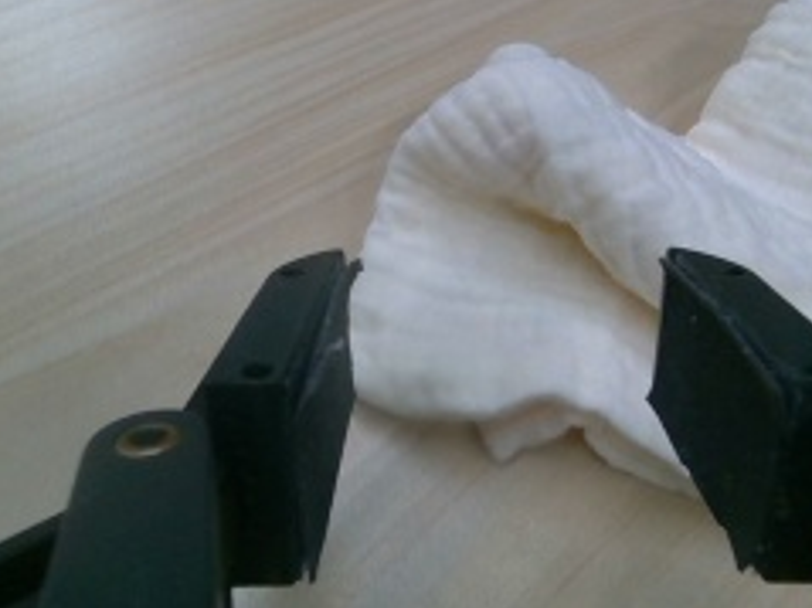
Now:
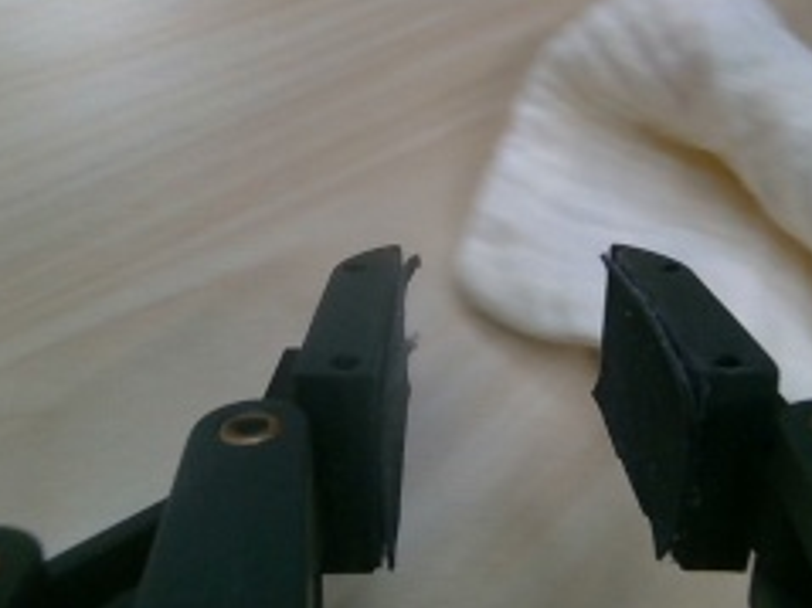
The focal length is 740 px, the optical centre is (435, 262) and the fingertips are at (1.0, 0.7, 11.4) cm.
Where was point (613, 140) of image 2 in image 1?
[476, 217]
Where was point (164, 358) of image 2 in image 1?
[48, 419]
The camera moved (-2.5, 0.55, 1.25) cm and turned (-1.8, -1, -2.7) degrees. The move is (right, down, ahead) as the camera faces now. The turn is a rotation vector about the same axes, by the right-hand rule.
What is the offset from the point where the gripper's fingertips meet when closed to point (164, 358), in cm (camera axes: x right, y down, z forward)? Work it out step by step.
Match in image 1: (48, 419)
Lens distortion: small
With the camera's turn undone = (48, 419) rotated by (1.8, 1, 2.7) degrees = (60, 376)
Parallax in x = 60 - 164 = -104 px
Pixels from centre = 60 - 435 = -375 px
Depth = (focal length * move right - pixels from centre * move ahead) / parallax = (740 * (-2.5) - (-375) * 1.25) / (-104) = (-1850 - (-468.75)) / (-104) = -1381.25 / (-104) = 13.3 cm
Right of the camera = (x - centre x) * depth / focal length = (164 - 435) * 13.3 / 740 = -4.9 cm
Down from the camera = (y - centre y) * depth / focal length = (358 - 262) * 13.3 / 740 = 1.7 cm
Offset = (right, down, depth) - fingertips = (-4.9, 1.7, 13.3) - (1.0, 0.7, 11.4) = (-5.9, 1.0, 1.9) cm
Would closing now pinch that exact spot? no
